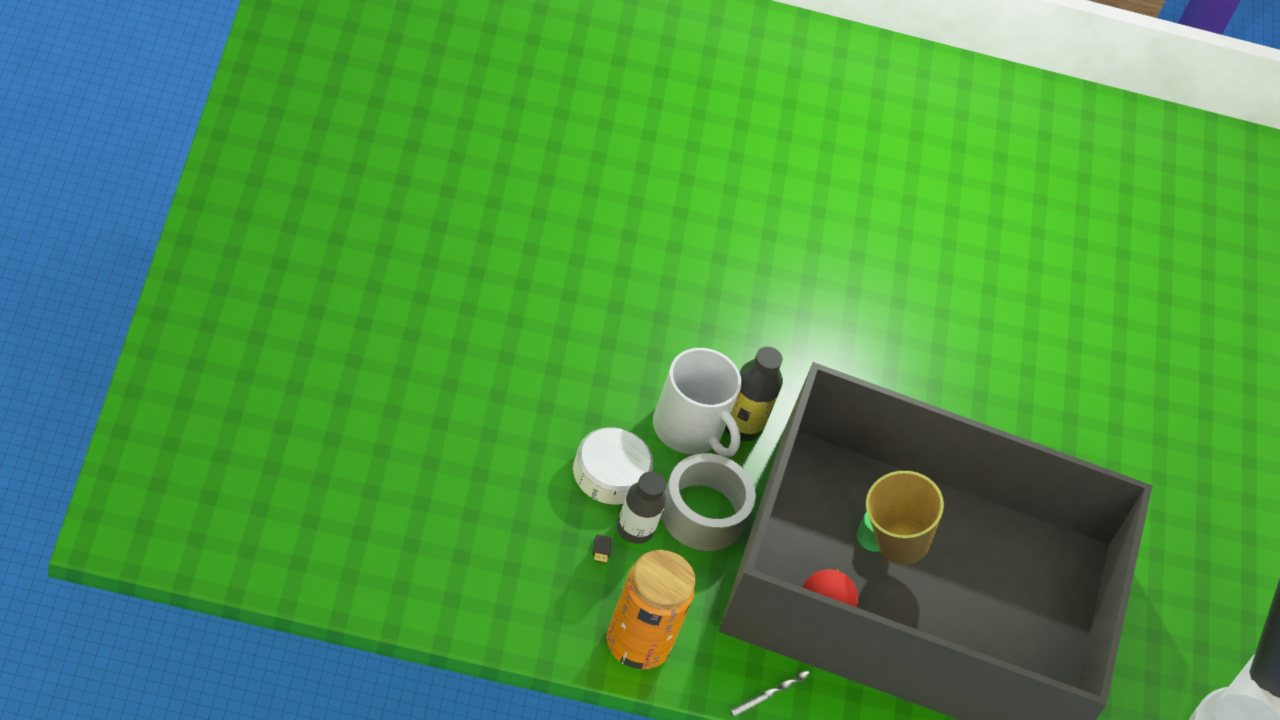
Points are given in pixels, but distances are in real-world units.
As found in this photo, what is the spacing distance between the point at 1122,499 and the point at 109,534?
1.108 metres

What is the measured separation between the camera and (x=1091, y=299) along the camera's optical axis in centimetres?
330.3

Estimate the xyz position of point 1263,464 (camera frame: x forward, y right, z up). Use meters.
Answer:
(3.202, 0.738, -0.124)

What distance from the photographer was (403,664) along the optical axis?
3.662 m

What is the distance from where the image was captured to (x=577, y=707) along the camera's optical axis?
3.677 m

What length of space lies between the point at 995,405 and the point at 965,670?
17.40 inches

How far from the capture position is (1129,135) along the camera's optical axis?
3.485 metres

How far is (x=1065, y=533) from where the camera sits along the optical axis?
3.079m

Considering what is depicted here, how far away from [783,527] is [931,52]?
79.8cm

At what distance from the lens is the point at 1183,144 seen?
349.5 cm

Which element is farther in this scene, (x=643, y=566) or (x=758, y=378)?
(x=758, y=378)

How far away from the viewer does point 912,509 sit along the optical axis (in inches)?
116.96

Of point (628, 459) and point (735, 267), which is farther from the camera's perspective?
point (735, 267)

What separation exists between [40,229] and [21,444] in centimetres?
38.3

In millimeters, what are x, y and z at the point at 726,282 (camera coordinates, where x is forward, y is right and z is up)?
(3202, 102, 92)

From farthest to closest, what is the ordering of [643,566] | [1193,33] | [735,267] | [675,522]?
[1193,33] > [735,267] > [675,522] > [643,566]

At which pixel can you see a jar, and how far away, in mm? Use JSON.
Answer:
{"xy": [651, 609], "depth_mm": 2767}

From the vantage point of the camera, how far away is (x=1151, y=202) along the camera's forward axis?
342.2 cm
